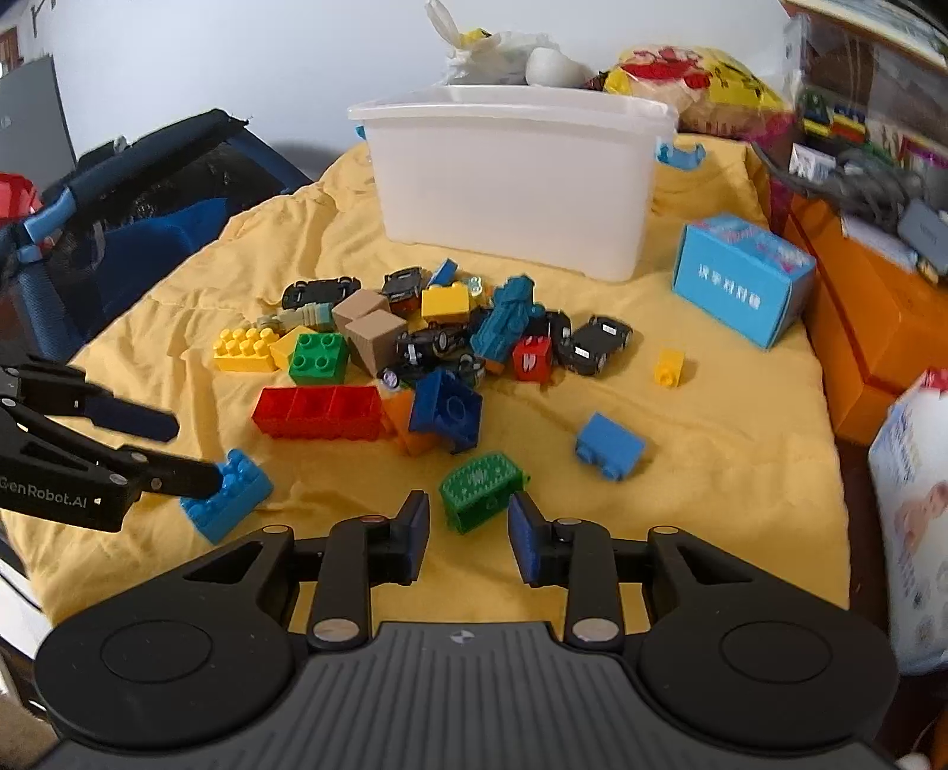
Measured lengthwise in real life, which is shorter, the small blue brick seen at x=609, y=445 or the white bin seen at x=516, y=178?
small blue brick

If the small blue brick seen at x=609, y=445 marks the destination, how far should the white bin seen at x=516, y=178 travel left/right, up/down and forward/back as the camera sees it? (in centimetres) Positive means right and down and forward.
(3.2, 18.8, -9.7)

Robot gripper fingers open to 6 cm: is the green brick seen at x=481, y=490 too wide to fit between them? Yes or no?
No.

